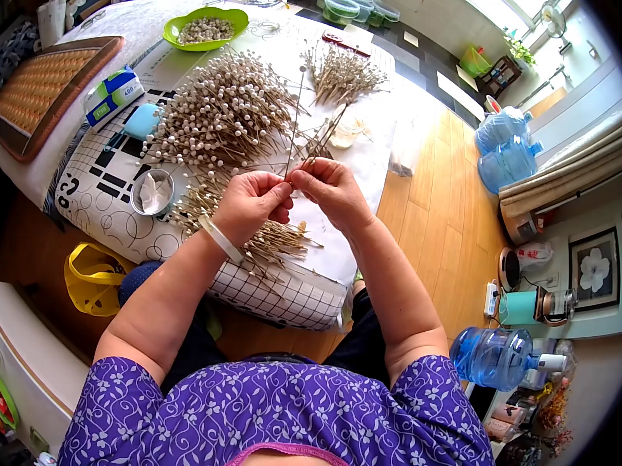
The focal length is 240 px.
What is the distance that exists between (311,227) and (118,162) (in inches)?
15.91

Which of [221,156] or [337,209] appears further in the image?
[221,156]

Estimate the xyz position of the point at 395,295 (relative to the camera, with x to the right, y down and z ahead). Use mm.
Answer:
(112, 83, 295)

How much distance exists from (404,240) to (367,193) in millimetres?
547

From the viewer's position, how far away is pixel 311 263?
1.323 feet

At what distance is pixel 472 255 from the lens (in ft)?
3.392

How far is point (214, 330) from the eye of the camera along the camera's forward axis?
65.7 cm

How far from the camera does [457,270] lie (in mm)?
975

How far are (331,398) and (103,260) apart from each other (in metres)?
0.692

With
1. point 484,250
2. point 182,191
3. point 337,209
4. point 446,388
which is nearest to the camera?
point 446,388

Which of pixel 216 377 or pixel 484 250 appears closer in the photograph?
pixel 216 377

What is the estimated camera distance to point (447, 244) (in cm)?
99.5

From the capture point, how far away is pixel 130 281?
0.876 ft

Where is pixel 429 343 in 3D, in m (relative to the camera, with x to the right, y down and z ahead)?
(0.163, 0.148, 0.269)

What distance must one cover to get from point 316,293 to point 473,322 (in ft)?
3.491

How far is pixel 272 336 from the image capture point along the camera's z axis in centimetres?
72.8

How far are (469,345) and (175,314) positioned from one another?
1106 millimetres

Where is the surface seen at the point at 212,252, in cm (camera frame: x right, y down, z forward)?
(-11.2, 2.2, 25.4)

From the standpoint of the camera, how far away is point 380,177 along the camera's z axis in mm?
491

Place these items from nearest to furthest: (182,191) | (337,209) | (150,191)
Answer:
(337,209)
(150,191)
(182,191)

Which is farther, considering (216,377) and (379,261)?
(379,261)

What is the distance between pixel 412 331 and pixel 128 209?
0.496 metres

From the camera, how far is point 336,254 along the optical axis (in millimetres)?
421
